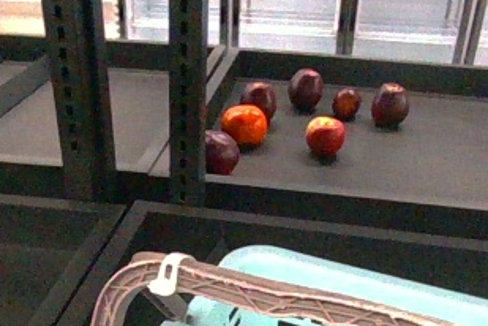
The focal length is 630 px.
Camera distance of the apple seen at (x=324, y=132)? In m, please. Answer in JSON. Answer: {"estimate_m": 1.20}
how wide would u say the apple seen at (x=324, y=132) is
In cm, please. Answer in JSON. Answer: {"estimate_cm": 8}
